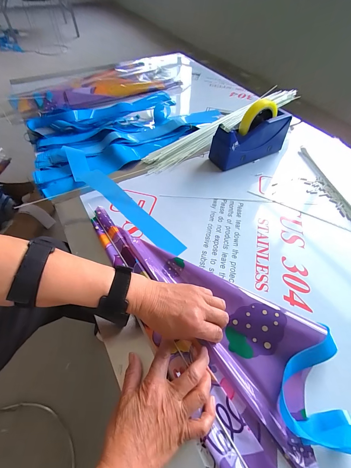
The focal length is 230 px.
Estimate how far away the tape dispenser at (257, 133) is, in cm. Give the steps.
Endpoints: (212, 163), (287, 112)
Real size ~ 22.9 cm
Size in the image = sqrt((287 - 212)**2 + (163 - 112)**2) = 91 px
Distance from the camera = focal length * real size / size in the image = 230 * 22.9 / 91 = 57.9 cm
